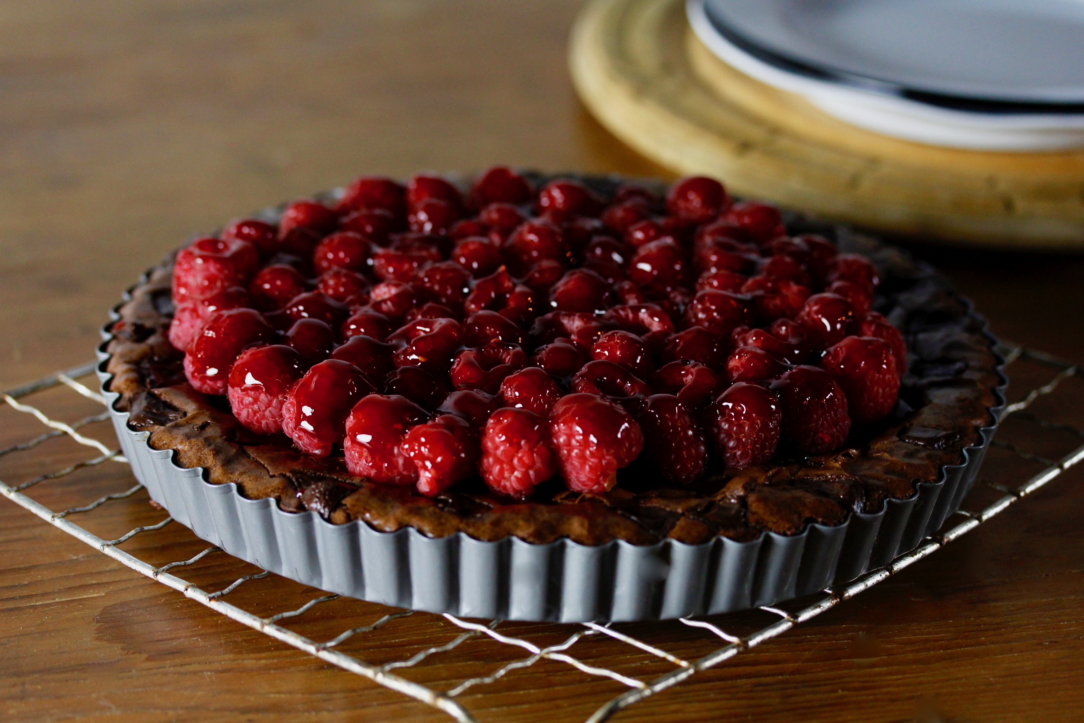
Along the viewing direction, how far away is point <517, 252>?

50.0 centimeters

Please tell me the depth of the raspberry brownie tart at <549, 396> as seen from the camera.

41.9 centimeters

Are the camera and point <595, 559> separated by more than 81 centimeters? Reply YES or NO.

NO

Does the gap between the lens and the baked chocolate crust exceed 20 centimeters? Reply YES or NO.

YES

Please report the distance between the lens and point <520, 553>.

39.4 centimeters

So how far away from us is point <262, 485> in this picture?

41.0 centimeters

